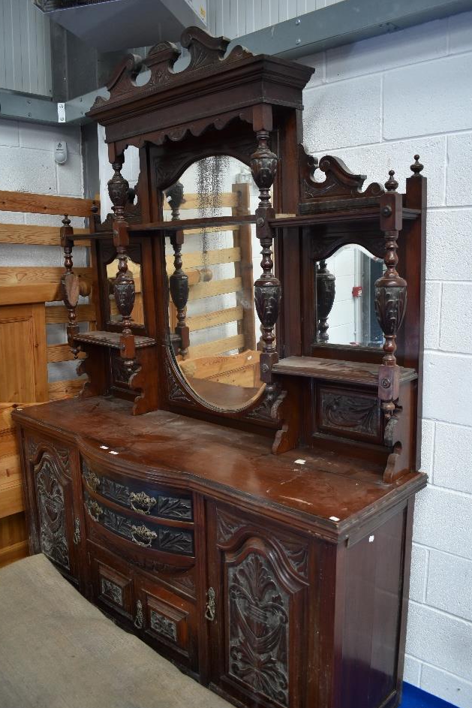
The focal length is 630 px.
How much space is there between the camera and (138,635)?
7.07 feet

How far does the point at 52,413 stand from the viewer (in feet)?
8.49

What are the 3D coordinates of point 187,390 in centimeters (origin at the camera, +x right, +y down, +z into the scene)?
(-18, 14, 240)

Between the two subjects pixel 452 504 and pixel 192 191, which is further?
pixel 192 191

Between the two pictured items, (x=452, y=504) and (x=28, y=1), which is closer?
(x=452, y=504)

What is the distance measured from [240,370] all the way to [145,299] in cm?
58

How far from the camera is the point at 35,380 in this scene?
2.81 m

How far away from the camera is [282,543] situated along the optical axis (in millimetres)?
1646

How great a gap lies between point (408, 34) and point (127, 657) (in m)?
1.93

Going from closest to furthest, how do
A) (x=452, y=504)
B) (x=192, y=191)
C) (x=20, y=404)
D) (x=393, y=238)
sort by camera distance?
1. (x=393, y=238)
2. (x=452, y=504)
3. (x=192, y=191)
4. (x=20, y=404)

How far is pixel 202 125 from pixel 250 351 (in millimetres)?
737

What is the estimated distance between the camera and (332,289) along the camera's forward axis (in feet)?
6.32

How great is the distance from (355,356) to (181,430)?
28.8 inches

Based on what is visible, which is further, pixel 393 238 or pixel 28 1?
pixel 28 1

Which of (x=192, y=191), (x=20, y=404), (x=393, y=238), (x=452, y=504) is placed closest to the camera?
(x=393, y=238)

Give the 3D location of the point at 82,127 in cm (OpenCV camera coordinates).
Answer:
(-76, -112, 312)

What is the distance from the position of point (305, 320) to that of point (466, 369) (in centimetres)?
50

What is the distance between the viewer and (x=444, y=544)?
6.24 feet

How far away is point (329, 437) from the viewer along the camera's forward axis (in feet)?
6.44

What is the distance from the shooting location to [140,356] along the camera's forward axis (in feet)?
7.99

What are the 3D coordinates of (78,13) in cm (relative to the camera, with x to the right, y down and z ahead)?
(-58, -124, 232)

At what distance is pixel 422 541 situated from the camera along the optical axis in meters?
1.94

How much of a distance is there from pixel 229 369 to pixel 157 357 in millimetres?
417
